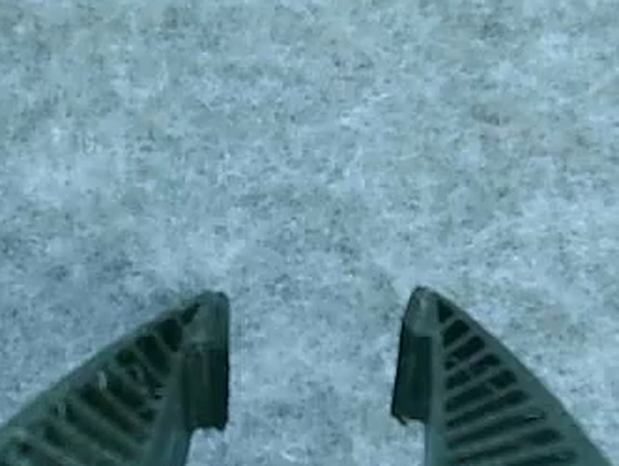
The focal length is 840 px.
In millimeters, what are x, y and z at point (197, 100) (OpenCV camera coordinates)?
(-21, -25, 155)

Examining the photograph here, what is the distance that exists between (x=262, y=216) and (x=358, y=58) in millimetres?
35

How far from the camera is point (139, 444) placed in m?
0.098

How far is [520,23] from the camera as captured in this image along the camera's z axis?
156 mm

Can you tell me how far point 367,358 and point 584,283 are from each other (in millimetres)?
39

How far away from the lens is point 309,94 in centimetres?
15.5

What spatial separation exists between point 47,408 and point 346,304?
62 mm

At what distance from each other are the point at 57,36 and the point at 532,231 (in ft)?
0.312

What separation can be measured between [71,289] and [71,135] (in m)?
0.028

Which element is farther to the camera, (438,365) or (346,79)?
(346,79)

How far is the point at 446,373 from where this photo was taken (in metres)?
0.106

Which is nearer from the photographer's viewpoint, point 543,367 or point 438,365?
point 438,365

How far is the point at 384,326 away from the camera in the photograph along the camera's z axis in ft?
0.484

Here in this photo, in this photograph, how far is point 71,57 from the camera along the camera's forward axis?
0.157 m

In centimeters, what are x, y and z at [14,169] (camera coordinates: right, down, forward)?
(-5.4, -1.2, 15.3)

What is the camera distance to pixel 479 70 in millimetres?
155

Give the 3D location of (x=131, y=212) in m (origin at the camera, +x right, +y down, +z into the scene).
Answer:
(-0.032, -0.004, 0.152)

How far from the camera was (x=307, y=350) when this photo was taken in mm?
147

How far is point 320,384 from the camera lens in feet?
0.478

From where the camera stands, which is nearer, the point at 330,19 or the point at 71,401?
the point at 71,401

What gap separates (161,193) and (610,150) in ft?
0.265
